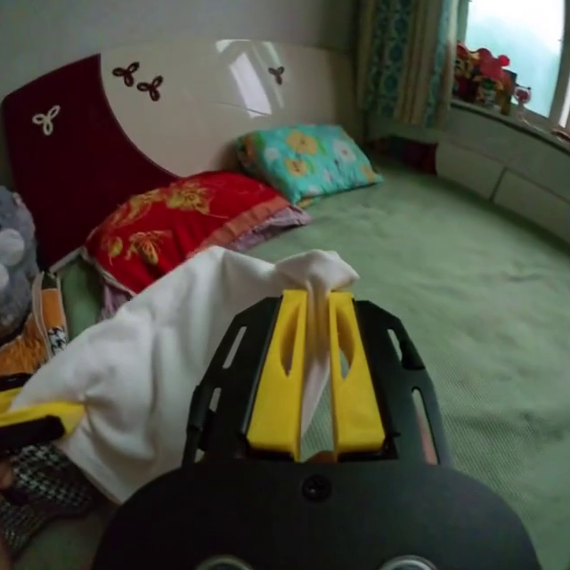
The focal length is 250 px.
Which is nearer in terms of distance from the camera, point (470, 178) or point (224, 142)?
point (224, 142)

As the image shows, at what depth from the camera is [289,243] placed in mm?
726

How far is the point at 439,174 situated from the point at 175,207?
1.383 m

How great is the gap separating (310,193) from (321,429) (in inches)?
29.59

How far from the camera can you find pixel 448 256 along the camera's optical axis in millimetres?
647

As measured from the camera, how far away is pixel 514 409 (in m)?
0.298

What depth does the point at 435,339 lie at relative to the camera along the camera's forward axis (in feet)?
1.441

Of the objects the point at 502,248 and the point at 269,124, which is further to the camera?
the point at 269,124

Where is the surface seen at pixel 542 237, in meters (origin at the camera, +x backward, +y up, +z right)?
(-0.778, 0.267, 1.247)

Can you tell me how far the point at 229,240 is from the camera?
679mm

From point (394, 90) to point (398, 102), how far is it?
0.091 metres

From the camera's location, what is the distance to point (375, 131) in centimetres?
136.2

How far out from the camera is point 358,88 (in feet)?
3.857

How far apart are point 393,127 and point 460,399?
1.542m

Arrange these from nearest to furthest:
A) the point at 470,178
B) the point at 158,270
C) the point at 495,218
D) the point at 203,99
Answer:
the point at 158,270 < the point at 203,99 < the point at 495,218 < the point at 470,178

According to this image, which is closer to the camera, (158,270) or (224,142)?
(158,270)

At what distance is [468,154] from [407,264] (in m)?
1.013

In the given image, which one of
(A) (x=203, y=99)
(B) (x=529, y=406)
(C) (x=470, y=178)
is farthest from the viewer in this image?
(C) (x=470, y=178)

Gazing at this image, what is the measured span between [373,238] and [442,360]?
17.24 inches

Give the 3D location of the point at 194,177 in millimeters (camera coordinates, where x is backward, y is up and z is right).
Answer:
(-827, 380, -330)

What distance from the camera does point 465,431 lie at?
0.978 feet

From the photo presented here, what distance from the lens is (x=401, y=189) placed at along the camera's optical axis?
1025mm

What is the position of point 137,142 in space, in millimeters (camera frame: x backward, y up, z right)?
(-693, 472, -508)
